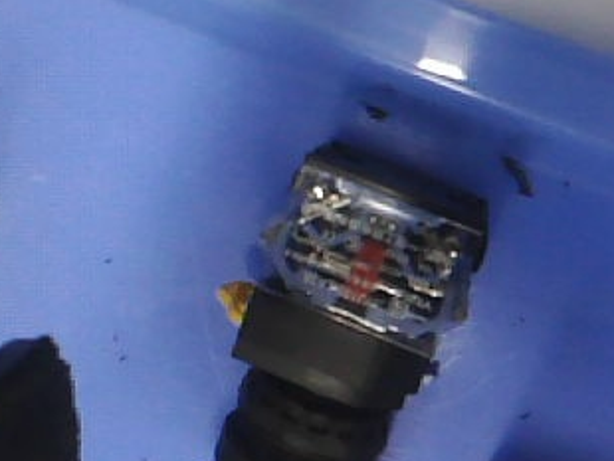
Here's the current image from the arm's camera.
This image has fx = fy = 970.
**Quick one: the button at <333, 376> or the blue tray at <103, 117>, which is farther out from the camera?**
the blue tray

**Quick one: the surface at <371, 48> or the surface at <296, 121>, which is farther out from the camera?**
the surface at <296, 121>

**Quick one: the surface at <470, 264> or the surface at <44, 26>, which is farther out from the camera?**
the surface at <44, 26>

**Quick one: the surface at <567, 184> or the surface at <500, 36>, which is farther out from the camera?**
the surface at <567, 184>

**does the surface at <175, 343> exceed 8 centimetres in distance from the camera
Answer yes or no.**
yes

